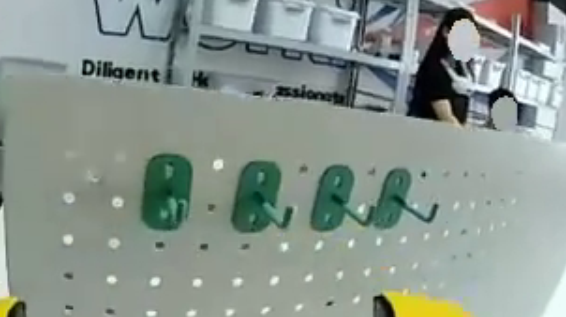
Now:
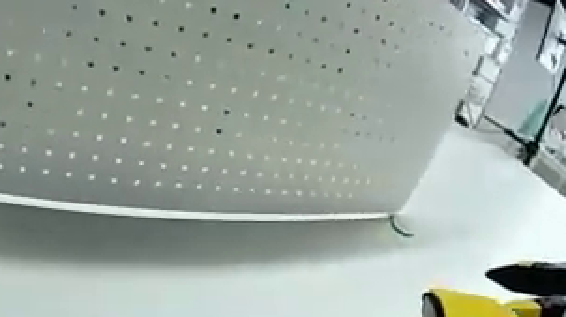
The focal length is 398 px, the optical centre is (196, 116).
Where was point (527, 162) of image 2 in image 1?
out of view
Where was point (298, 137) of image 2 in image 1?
out of view
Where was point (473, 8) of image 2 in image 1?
[521, 59]
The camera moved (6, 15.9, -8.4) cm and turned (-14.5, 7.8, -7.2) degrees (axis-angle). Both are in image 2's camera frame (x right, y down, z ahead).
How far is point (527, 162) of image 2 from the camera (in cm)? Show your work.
Match in image 1: out of view, so can't triangulate
Depth by eye: about 163.8 cm
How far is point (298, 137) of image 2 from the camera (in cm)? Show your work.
Match in image 1: out of view, so can't triangulate
Depth by eye: about 48.6 cm
